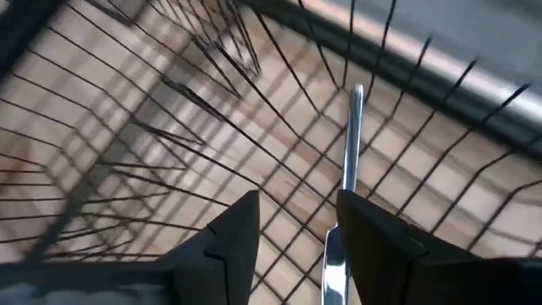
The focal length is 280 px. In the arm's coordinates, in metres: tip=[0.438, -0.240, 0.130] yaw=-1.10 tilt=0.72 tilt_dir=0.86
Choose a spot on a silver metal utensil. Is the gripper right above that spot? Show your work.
Silver metal utensil: at (349, 161)
Going straight down, the gripper lands at: (338, 218)
Error right in the image ≈ 0.012 m
Error up in the image ≈ 0.044 m
Image right, in the arm's axes = (cos(yaw), sin(yaw)) = (cos(-1.10), sin(-1.10)) = (0.454, -0.891)
Image up, in the arm's axes = (-sin(yaw), cos(yaw)) = (0.891, 0.454)
Move = error right · image right + error up · image up = 0.012 · (0.454, -0.891) + 0.044 · (0.891, 0.454) = (0.045, 0.009) m
Target = tip + move = (0.438, -0.240) + (0.045, 0.009) = (0.483, -0.231) m
Distance to move = √(0.045² + 0.009²) = 0.046 m
Lined up (within 0.02 m)? 0.046 ≥ 0.02, so no
